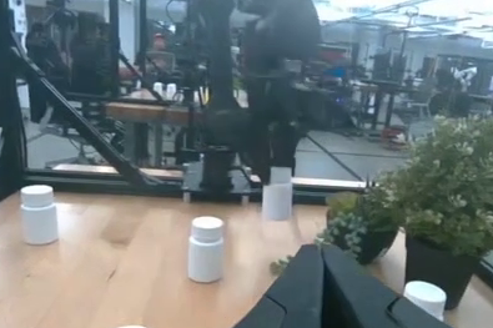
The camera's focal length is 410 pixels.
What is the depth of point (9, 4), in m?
0.637
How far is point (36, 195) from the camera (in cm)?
50.3
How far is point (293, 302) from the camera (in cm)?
7.2
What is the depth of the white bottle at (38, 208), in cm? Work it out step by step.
Actual size ≈ 7.3 cm
Opposite edges: (36, 186), (42, 243)
Size in pixels = sqrt((42 - 36)^2 + (243 - 186)^2) = 57 px
Distance = focal length * actual size / size in pixels = 410 * 7.3 / 57 = 52.5 cm
